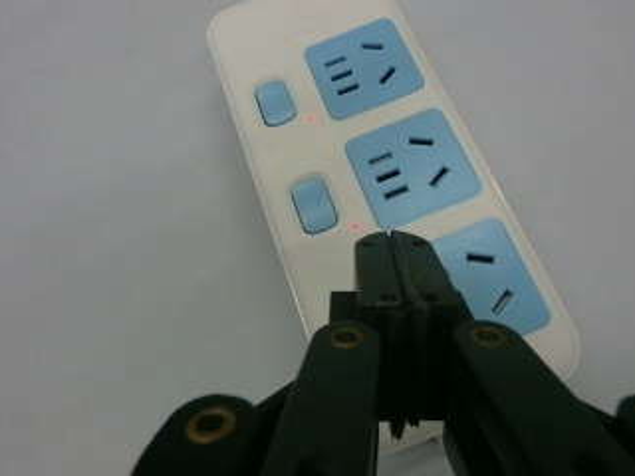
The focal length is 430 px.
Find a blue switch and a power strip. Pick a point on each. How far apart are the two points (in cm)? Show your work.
Blue switch: at (274, 102), depth ~ 15.0 cm
Power strip: at (368, 165), depth ~ 13.8 cm
Difference across the image ~ 4.0 cm
Depth difference = 15.0 - 13.8 = 1.2 cm
Straight-line distance = sqrt(difference across the image**2 + depth difference**2) = sqrt(4.0**2 + 1.2**2) = 4.2 cm
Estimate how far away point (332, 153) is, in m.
0.141
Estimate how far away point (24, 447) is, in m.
0.151
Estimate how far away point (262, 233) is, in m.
0.168
